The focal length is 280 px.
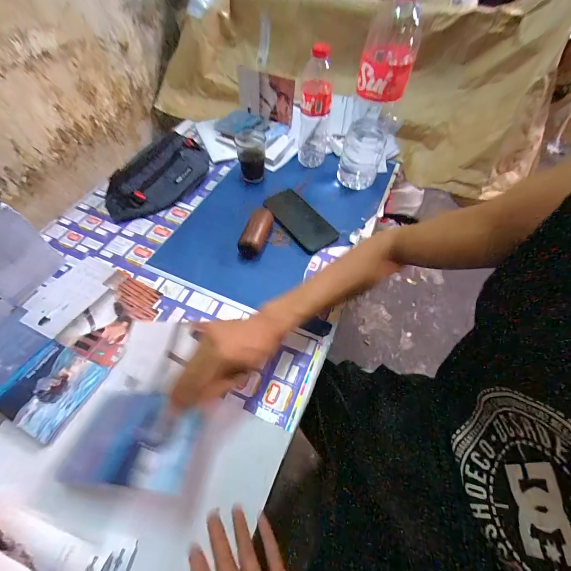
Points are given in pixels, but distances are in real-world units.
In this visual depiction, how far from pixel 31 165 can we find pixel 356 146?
2.161 feet

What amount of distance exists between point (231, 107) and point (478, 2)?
96.3 centimetres

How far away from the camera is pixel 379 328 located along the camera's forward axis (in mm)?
1296

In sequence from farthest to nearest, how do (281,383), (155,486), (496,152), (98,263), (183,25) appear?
(183,25) > (496,152) > (98,263) > (281,383) > (155,486)

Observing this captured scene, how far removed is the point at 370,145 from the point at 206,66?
1.774 ft

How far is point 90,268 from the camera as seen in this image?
50.4 cm

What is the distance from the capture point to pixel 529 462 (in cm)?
27.0

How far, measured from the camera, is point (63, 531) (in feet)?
0.96

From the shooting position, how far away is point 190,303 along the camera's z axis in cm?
47.1

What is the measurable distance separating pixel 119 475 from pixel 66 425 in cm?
13.3

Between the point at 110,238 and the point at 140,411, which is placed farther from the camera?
the point at 110,238

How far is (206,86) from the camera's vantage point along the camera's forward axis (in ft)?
2.60

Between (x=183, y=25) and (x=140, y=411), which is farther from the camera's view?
(x=183, y=25)

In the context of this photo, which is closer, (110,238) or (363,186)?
(110,238)

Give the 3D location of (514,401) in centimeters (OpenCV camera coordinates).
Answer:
(22.1, 11.2, 27.0)

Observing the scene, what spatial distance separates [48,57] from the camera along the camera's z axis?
0.54 metres

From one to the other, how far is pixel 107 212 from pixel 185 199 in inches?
6.32

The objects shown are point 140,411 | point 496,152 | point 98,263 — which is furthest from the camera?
point 496,152

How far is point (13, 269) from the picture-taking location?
1.426ft

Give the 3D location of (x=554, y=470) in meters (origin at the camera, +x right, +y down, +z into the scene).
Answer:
(0.233, 0.160, 0.242)

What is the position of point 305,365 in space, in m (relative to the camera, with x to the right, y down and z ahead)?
(0.030, 0.119, 0.414)

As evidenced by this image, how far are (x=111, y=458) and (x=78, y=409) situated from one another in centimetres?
10.7

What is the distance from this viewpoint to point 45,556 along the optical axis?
0.916 feet
